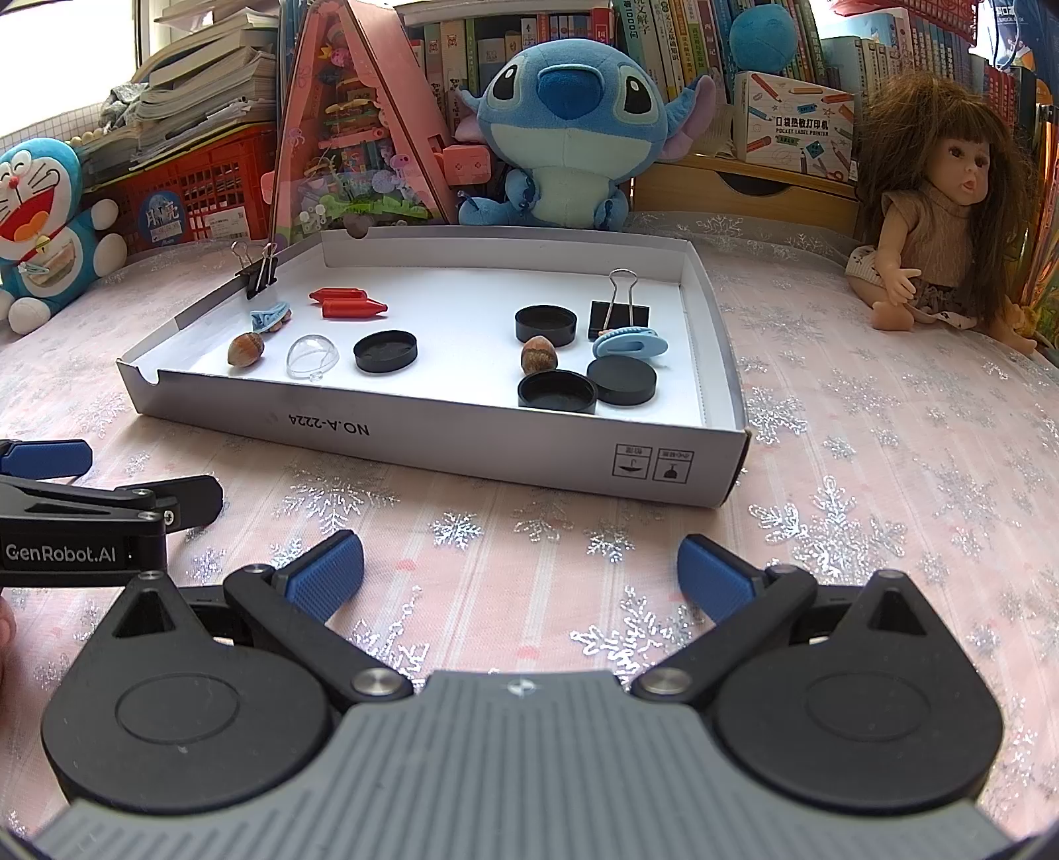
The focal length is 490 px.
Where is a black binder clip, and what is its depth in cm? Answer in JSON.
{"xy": [613, 317], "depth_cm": 26.8}
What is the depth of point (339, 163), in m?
0.36
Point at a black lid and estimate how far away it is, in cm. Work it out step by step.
Position in the image: (386, 350)
Edges: (355, 357), (417, 346)
Size in pixels = sqrt((417 - 355)^2 + (357 - 346)^2) = 63 px
True size: about 3.3 cm
Distance from the camera = focal length * true size / size in pixels = 490 * 3.3 / 63 = 25.7 cm
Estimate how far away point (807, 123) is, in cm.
35.5
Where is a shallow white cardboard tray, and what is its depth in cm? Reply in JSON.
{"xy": [462, 450], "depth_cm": 17.5}
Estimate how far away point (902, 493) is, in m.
0.17
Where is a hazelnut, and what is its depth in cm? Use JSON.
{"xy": [246, 348], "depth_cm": 24.5}
